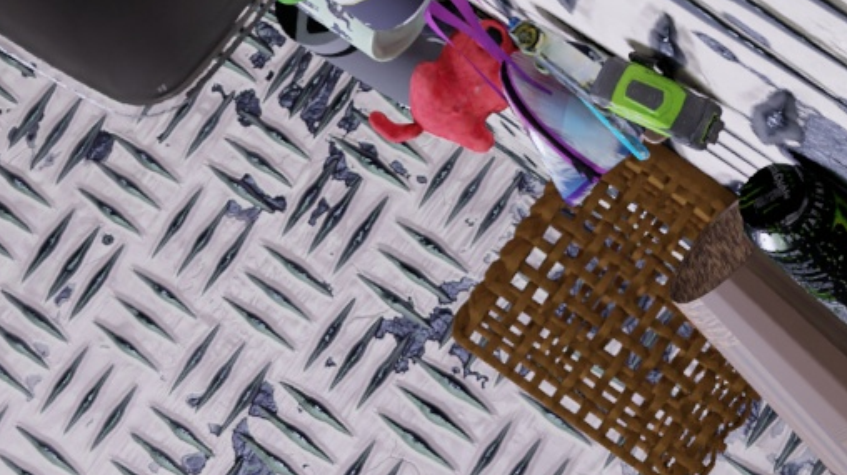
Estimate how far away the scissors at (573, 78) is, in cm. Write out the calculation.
Edges: (511, 24), (647, 150)
True size across the line of sight ≈ 12.1 cm
Size in pixels = √((647 - 511)² + (150 - 24)²) = 185 px
Focal length ≈ 1530 px
Distance = focal length · true size / size in pixels = 1530 · 12.1 / 185 = 100.1 cm
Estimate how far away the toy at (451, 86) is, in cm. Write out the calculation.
Edges: (373, 111), (502, 111)
True size across the line of sight ≈ 9.9 cm
Size in pixels = 502 - 373 = 129 px
Distance = focal length · true size / size in pixels = 1530 · 9.9 / 129 = 117.4 cm
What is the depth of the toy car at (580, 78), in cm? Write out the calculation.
Edges: (511, 25), (664, 138)
True size across the line of sight ≈ 11.8 cm
Size in pixels = √((664 - 511)² + (138 - 25)²) = 190 px
Distance = focal length · true size / size in pixels = 1530 · 11.8 / 190 = 95.0 cm
